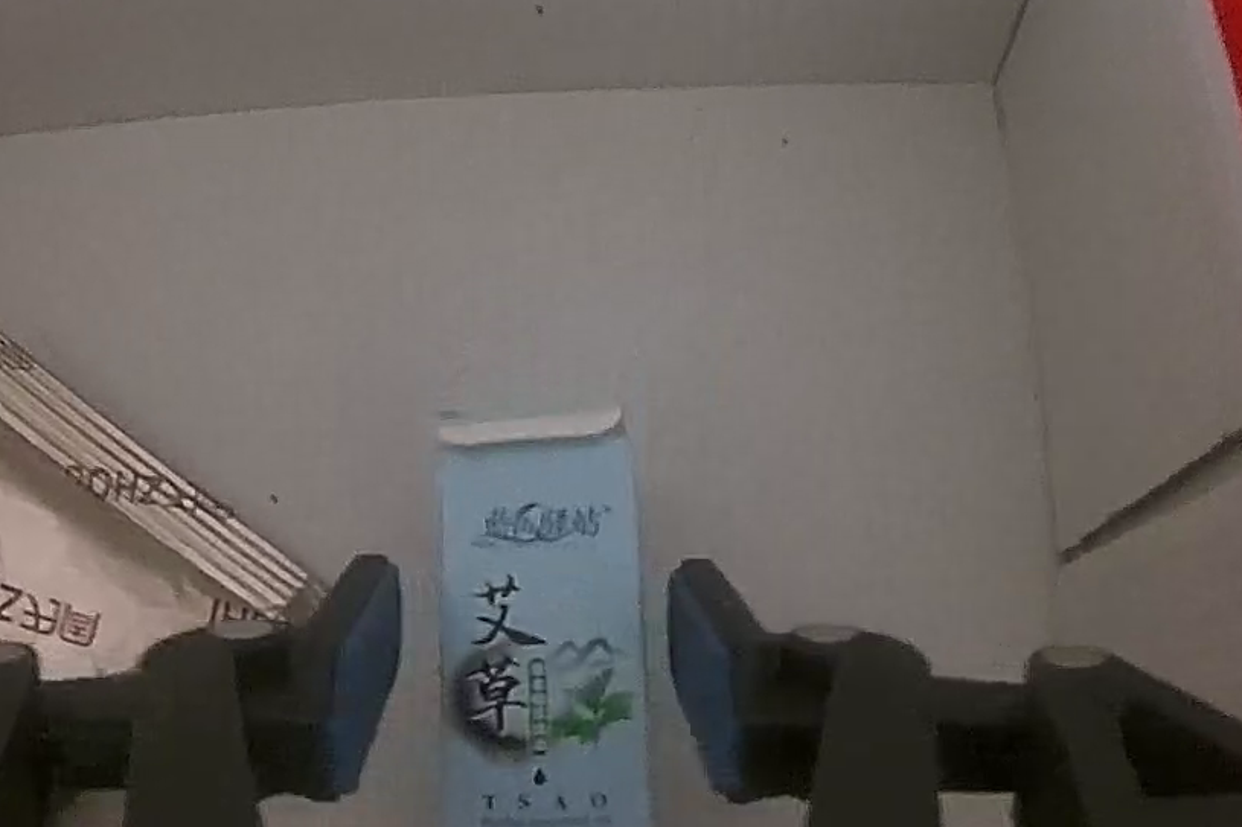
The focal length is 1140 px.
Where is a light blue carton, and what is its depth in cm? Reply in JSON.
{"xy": [541, 514], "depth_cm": 16.6}
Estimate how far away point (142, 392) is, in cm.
21.9
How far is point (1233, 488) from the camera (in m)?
0.113
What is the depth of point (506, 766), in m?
0.153
